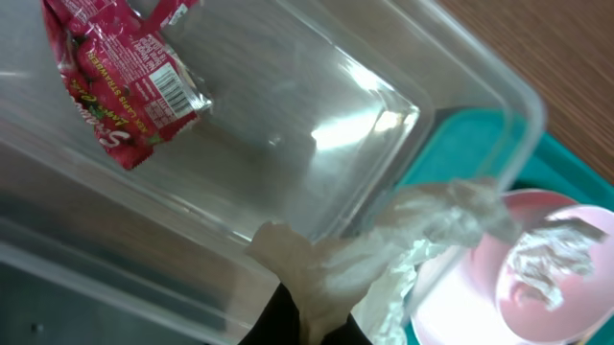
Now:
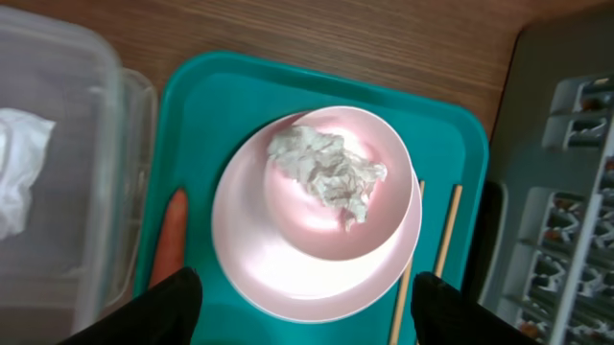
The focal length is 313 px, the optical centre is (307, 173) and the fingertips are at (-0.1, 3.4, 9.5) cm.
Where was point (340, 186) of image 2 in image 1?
[536, 265]
